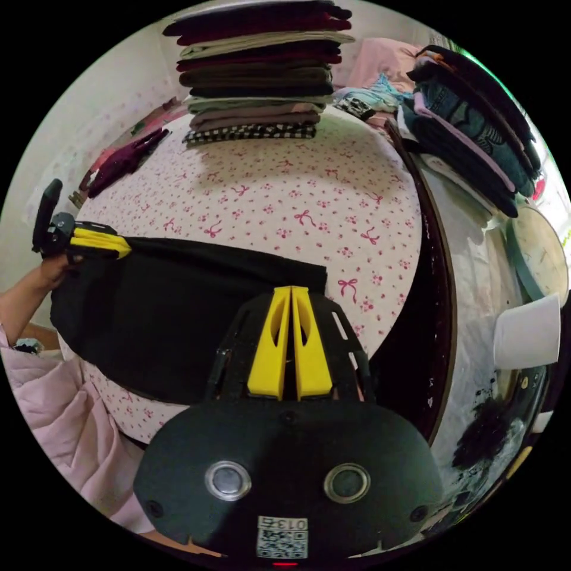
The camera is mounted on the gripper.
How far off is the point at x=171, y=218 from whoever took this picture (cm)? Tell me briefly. Measured from the camera, the point at x=171, y=218 is 32.8 cm away.
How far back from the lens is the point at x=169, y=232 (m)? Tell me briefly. The point at x=169, y=232 sits 0.316 m from the camera.
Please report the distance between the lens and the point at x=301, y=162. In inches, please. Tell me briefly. The camera sees the point at x=301, y=162 at a depth of 14.1 in.
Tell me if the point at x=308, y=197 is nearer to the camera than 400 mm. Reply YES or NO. YES
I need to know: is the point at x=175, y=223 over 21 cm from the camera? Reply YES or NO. YES
